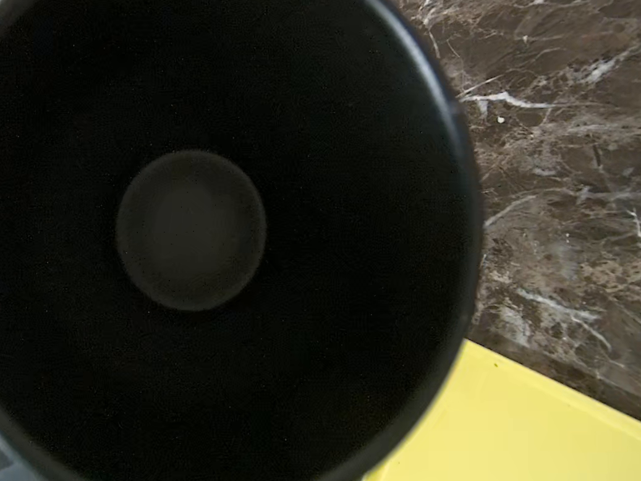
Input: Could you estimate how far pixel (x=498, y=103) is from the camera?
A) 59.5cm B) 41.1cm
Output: B
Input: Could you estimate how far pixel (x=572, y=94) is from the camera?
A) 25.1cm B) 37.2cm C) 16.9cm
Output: B
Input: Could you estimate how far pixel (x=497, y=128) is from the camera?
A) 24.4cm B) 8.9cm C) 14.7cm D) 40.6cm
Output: D
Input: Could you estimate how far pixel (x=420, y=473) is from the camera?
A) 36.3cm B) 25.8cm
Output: A
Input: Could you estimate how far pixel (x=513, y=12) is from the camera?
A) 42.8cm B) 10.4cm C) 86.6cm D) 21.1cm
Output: A
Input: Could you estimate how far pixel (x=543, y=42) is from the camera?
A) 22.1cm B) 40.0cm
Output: B
